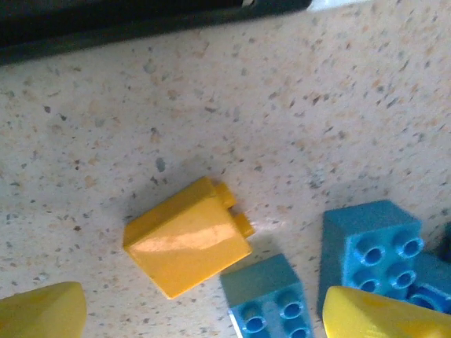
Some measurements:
<question>An arrow drawn on the photo from the orange-yellow brick @ 185,236 to the blue brick @ 277,315 points which way horizontally, right or left?</question>
<answer>right</answer>
<question>After a horizontal flip of the picture, which one should I tell a viewer is the leftmost, the orange-yellow brick @ 185,236 or the blue brick @ 277,315?</question>
<answer>the blue brick</answer>
